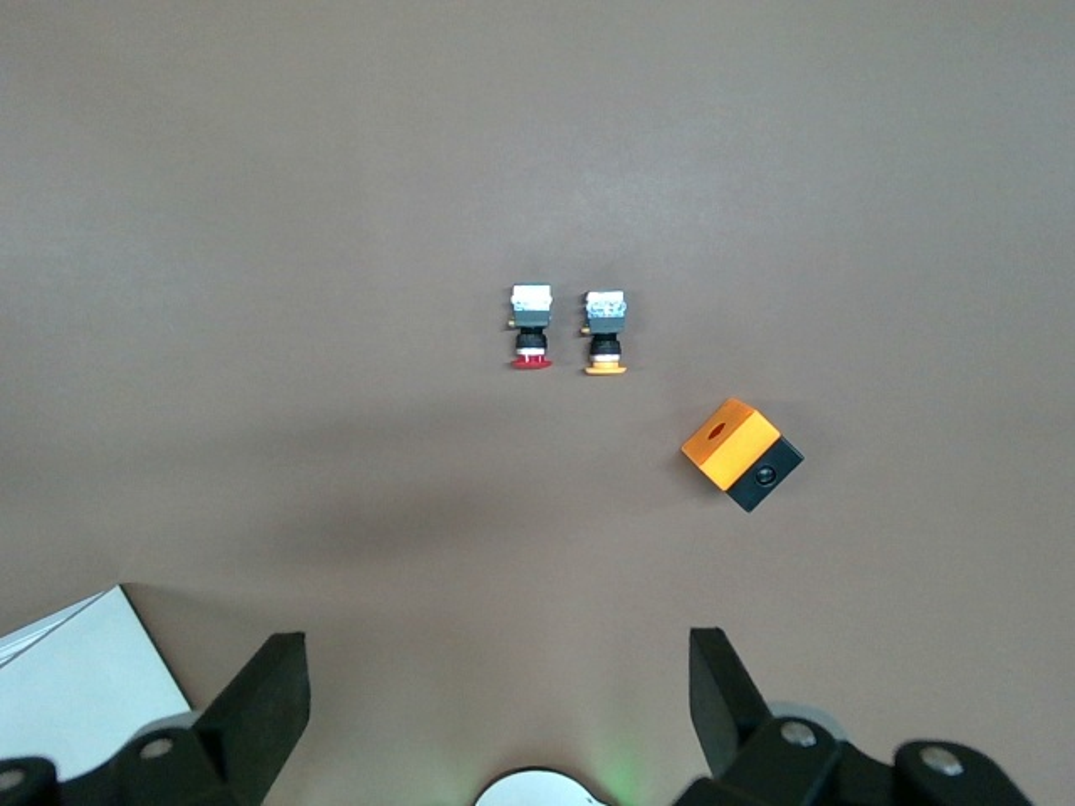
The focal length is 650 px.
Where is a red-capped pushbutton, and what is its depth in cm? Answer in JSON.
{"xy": [531, 324], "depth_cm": 59.7}
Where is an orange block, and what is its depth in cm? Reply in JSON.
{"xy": [739, 454], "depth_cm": 57.2}
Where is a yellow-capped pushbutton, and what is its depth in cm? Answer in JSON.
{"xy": [603, 331], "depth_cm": 59.9}
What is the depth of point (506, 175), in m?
0.60
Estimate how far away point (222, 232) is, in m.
0.60
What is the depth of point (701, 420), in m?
0.64
